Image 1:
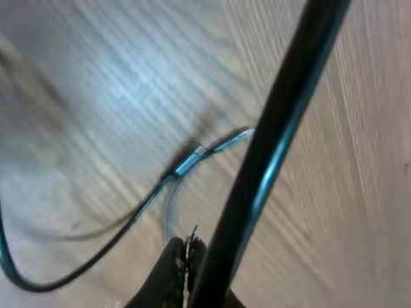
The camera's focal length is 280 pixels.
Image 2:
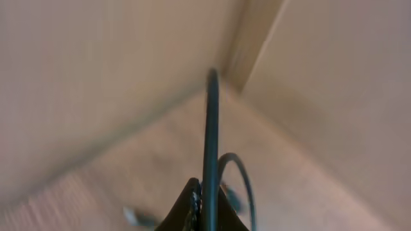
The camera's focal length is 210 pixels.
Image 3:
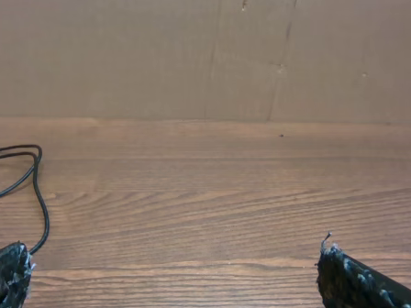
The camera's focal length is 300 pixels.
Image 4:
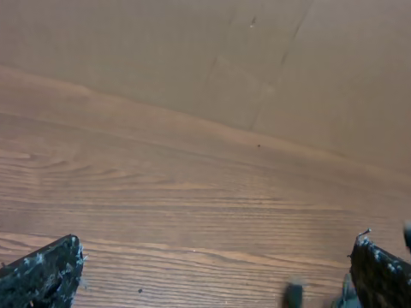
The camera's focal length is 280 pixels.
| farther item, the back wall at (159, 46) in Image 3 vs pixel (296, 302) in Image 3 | the back wall at (159, 46) in Image 3 |
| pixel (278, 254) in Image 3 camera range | 0.33 m |
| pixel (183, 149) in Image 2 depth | 0.33 m |
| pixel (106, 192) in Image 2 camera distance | 0.28 m |
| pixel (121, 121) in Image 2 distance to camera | 0.32 m |
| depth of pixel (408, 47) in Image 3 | 0.66 m |
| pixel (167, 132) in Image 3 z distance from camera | 0.57 m |
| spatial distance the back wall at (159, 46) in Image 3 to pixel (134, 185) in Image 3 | 0.29 m |
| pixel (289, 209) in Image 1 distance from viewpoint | 0.32 m |
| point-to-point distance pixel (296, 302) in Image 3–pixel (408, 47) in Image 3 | 0.63 m |
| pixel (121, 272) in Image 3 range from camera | 0.28 m |
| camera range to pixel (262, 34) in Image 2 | 0.31 m |
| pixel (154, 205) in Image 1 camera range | 0.23 m |
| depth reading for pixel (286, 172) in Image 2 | 0.33 m |
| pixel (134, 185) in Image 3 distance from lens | 0.41 m |
